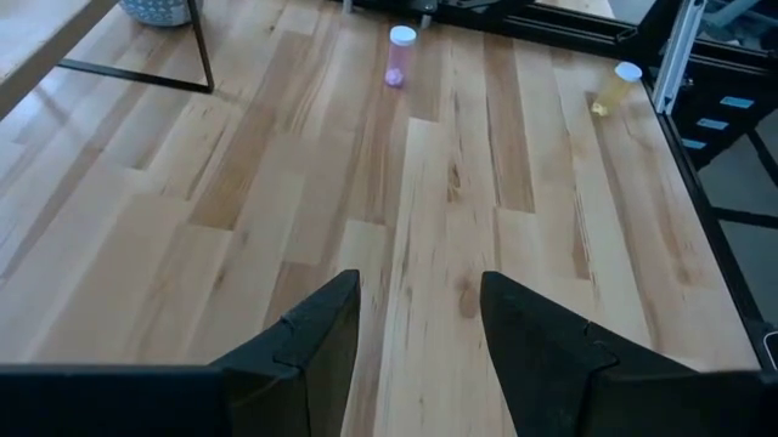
Prompt: Which side of the pink bottle at 404,34, right or left from the camera's view, can a gripper come in from sideways with no risk of bumping the yellow bottle at 627,73? Format: JSON
Response: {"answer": "left"}

Prompt: Sweeping your eyes across this photo in one direction, from which side, left or right, should you start so that the yellow bottle at 627,73 is seen before the pink bottle at 404,34? Format: JSON
Response: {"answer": "right"}

